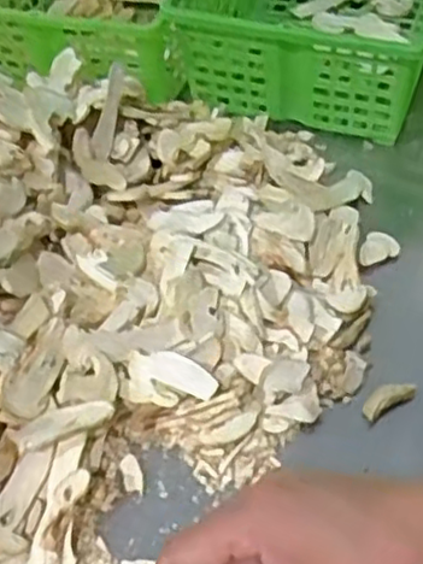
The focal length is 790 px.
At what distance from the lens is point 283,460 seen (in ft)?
1.579

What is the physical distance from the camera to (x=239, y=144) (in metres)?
0.645

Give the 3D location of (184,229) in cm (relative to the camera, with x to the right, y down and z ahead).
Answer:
(-1.8, -3.7, 55.9)

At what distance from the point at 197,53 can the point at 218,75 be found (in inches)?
1.01

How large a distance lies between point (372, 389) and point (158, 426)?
140 millimetres

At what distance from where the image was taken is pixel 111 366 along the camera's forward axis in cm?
49.5

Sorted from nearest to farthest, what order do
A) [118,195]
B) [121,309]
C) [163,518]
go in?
[163,518] < [121,309] < [118,195]

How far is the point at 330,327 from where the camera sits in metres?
0.528

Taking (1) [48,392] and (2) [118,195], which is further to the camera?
(2) [118,195]

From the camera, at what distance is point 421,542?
30.7cm

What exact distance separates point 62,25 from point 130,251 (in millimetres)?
232

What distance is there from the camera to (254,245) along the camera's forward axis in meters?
0.559

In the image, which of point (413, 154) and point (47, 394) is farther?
point (413, 154)

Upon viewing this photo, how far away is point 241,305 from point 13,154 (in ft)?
0.621

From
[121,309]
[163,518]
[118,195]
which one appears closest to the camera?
[163,518]

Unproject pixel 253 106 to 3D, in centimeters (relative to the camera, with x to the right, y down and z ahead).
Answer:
(3.7, -15.1, 68.5)

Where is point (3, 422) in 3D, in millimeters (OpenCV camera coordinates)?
(-123, 84, 474)

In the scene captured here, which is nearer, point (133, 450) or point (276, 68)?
point (133, 450)

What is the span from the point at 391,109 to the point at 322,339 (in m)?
0.222

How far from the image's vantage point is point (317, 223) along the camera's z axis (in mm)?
595

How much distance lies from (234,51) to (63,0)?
0.986 feet

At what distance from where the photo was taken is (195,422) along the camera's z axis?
19.10 inches

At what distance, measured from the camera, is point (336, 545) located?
30.9 cm
